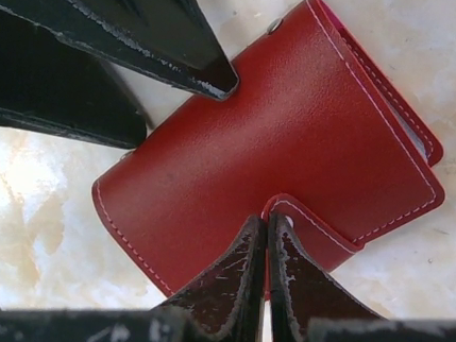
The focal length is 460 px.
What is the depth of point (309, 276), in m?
0.09
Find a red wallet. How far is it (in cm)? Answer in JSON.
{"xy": [315, 150], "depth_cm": 14.4}
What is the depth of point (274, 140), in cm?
14.5
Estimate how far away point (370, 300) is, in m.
0.19
